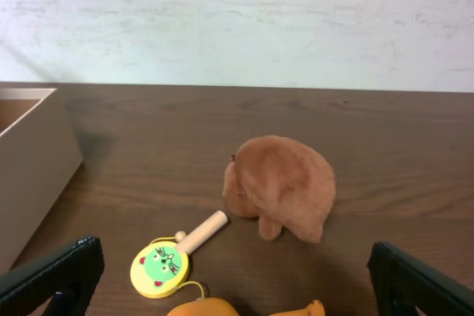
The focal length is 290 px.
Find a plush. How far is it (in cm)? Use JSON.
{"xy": [280, 183], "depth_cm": 24.5}
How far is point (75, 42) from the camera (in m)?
0.555
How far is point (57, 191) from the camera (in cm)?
32.1
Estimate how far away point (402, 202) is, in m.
0.320
